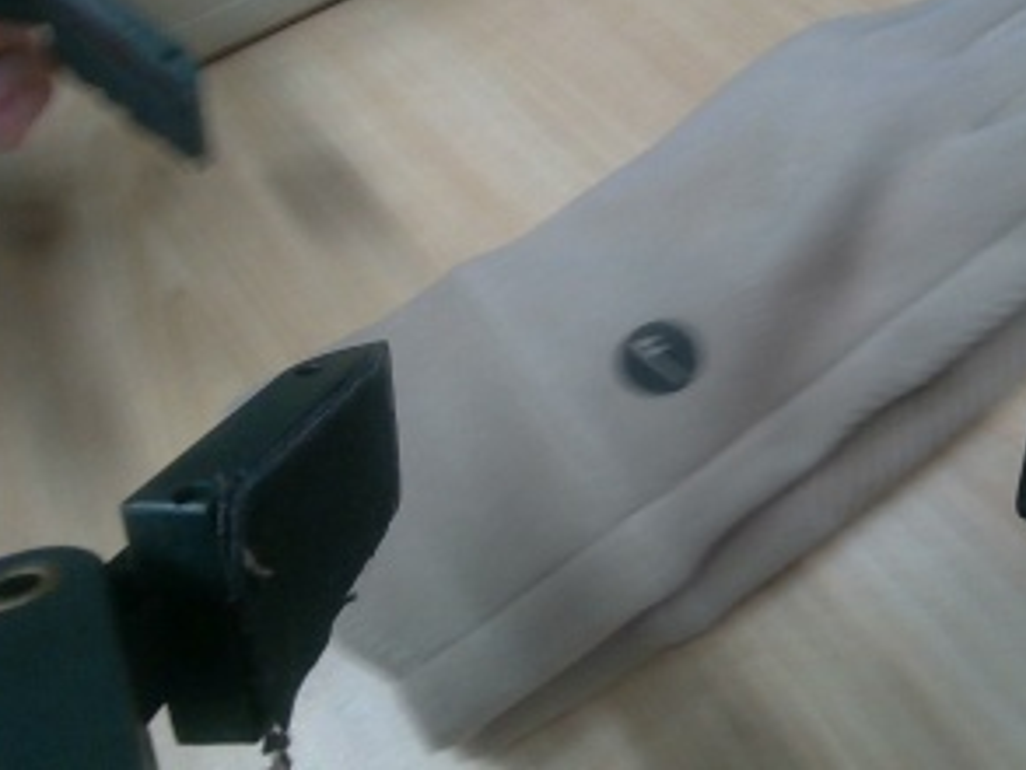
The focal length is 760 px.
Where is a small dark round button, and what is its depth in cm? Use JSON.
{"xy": [656, 351], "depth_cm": 14.0}
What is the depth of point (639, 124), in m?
0.217
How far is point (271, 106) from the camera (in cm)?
24.2
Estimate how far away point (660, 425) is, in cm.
13.5
